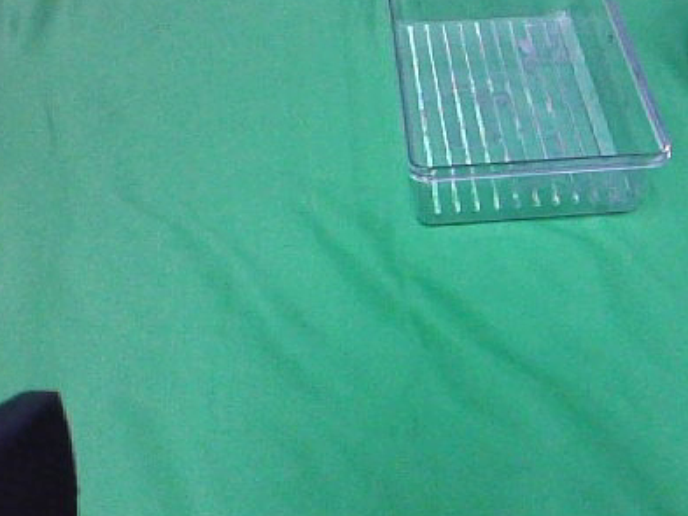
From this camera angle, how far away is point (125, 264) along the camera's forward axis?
1.479ft

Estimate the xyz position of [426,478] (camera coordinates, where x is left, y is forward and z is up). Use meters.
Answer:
(-0.036, 0.375, -0.095)

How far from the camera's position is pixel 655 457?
37.4 cm

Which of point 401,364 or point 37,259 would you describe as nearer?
point 401,364

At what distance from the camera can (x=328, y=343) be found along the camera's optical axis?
1.367 feet

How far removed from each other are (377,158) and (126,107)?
0.502 ft

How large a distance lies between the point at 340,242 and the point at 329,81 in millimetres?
126

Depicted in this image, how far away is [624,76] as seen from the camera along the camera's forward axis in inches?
18.32

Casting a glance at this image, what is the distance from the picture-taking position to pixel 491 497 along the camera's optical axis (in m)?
0.368

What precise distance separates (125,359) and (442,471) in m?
0.156

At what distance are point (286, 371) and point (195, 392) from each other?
0.137ft

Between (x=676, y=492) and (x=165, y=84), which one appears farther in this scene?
(x=165, y=84)

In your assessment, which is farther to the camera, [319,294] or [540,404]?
[319,294]

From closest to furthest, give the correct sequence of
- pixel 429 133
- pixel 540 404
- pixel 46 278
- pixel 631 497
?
1. pixel 631 497
2. pixel 540 404
3. pixel 46 278
4. pixel 429 133

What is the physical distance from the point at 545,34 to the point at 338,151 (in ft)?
0.553

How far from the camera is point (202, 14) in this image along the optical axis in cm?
57.2

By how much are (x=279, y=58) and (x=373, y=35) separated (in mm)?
63

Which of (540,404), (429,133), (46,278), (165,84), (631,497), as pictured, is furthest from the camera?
(165,84)

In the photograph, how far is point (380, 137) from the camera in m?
0.498

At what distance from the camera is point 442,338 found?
1.363ft

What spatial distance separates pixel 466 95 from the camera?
0.518 meters

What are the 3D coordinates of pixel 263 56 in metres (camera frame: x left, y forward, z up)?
(0.050, 0.545, 0.127)

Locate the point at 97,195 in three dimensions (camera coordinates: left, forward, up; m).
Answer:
(0.132, 0.480, 0.034)
